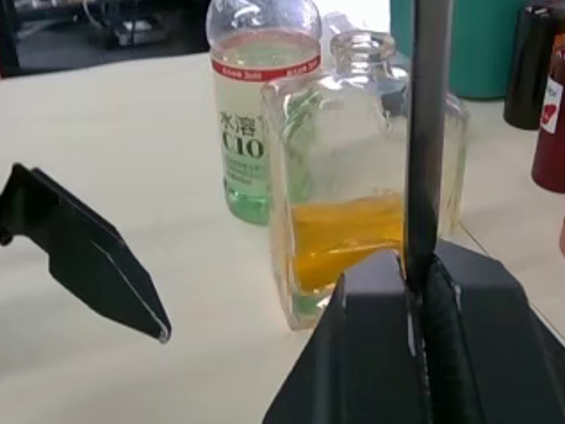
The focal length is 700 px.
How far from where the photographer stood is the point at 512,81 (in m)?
0.518

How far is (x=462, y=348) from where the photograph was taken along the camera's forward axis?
68 mm

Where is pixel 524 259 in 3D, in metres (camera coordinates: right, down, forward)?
(0.142, 0.028, 0.399)

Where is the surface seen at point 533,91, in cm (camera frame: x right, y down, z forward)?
(18.8, -9.0, 50.8)

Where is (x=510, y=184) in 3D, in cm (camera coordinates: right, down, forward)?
(15.5, -1.9, 46.2)

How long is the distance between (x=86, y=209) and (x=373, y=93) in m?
0.143

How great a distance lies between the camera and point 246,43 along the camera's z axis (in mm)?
380

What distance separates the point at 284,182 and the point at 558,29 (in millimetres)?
276

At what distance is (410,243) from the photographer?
3.54 inches

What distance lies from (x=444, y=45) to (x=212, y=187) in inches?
15.12

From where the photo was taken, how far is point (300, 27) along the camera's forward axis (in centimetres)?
38.0

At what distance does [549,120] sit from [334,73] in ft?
0.613

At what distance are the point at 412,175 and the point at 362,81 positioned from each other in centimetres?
22.7

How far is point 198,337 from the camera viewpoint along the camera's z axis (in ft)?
1.158

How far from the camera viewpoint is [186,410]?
1.034 ft

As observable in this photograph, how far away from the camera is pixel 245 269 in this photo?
1.306 ft

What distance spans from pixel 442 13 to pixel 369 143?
0.229 m

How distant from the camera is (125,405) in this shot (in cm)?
31.8
